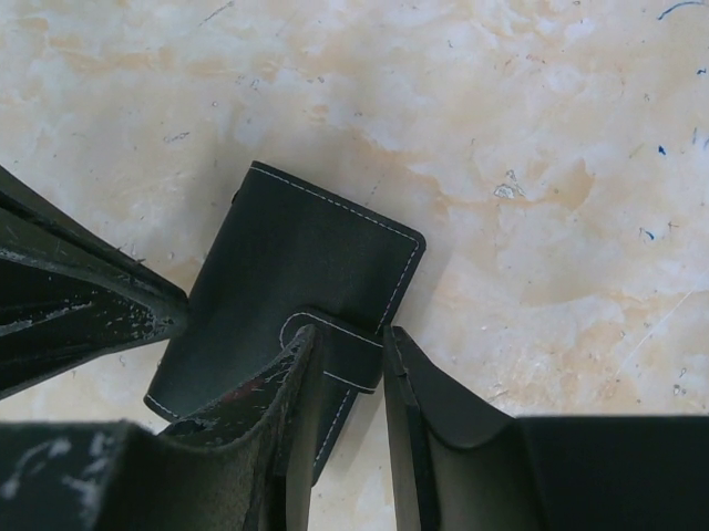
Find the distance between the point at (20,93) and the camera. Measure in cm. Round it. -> 22 cm from the camera.
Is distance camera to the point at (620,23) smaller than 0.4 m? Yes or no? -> Yes
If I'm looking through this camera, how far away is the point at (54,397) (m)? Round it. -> It's about 0.21 m away.
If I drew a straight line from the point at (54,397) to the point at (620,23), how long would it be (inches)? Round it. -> Roughly 11 in in a straight line.
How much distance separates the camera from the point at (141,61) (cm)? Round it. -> It's roughly 21 cm from the lens.
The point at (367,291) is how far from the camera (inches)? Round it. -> Around 7 in.
